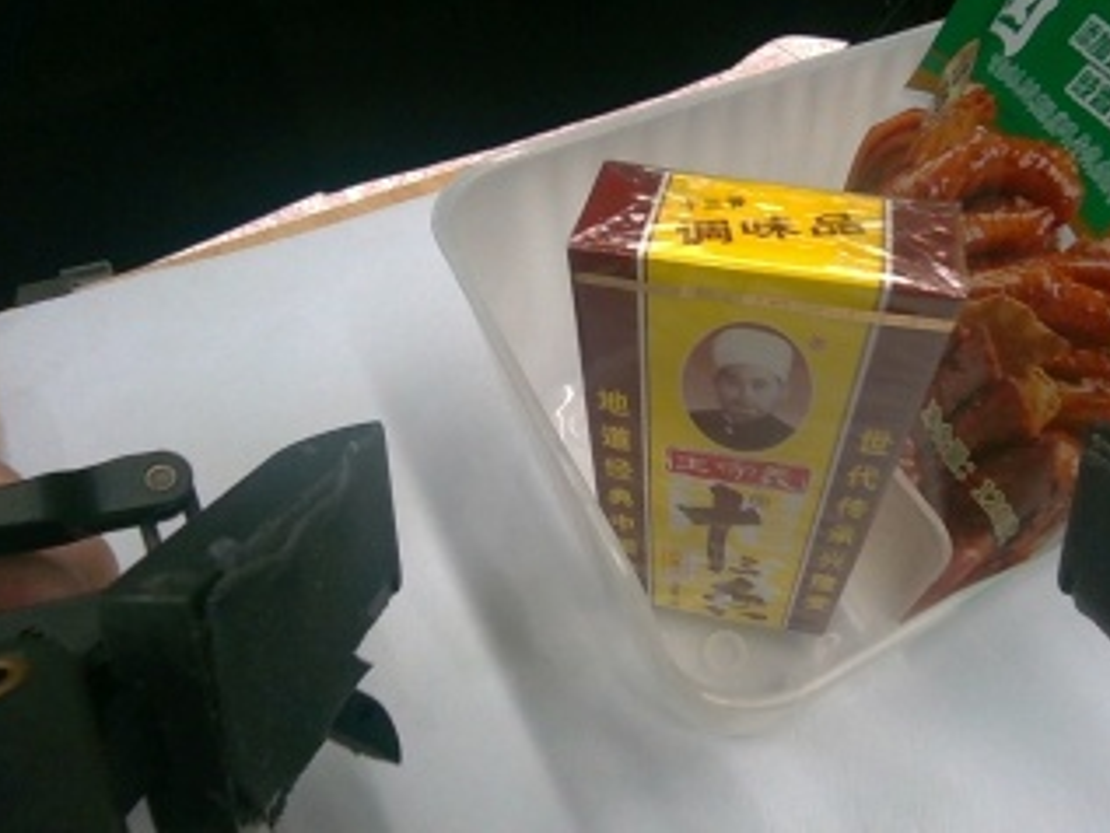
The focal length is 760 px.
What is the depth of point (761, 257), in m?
0.113
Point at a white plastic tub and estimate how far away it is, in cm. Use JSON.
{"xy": [775, 124], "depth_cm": 23.6}
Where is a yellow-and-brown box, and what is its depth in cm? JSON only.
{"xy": [772, 295], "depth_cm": 11.5}
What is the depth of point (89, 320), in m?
0.291
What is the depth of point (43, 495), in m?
0.122
